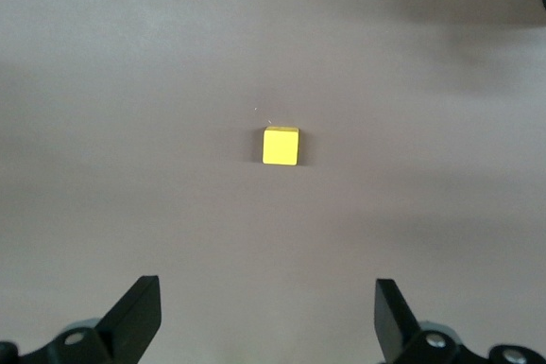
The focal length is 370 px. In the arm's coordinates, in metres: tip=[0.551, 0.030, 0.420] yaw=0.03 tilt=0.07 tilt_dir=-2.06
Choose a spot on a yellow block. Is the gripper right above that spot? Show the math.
Yellow block: pixel (281, 139)
Where the gripper would land: (293, 151)
Offset right in the image ≈ -0.017 m
Offset up in the image ≈ 0.018 m
Image right, in the arm's axes = (cos(yaw), sin(yaw)) = (cos(0.03), sin(0.03)) = (1.000, 0.030)
Image up, in the arm's axes = (-sin(yaw), cos(yaw)) = (-0.030, 1.000)
Move = offset right * image right + offset up * image up = -0.017 * (1.000, 0.030) + 0.018 * (-0.030, 1.000) = (-0.018, 0.017) m
New position = tip + move = (0.551, 0.030) + (-0.018, 0.017) = (0.533, 0.047) m
Distance to move = sqrt((-0.018)^2 + 0.017^2) = 0.025 m
Lined up (within 0.02 m)? 0.025 >= 0.02, so no
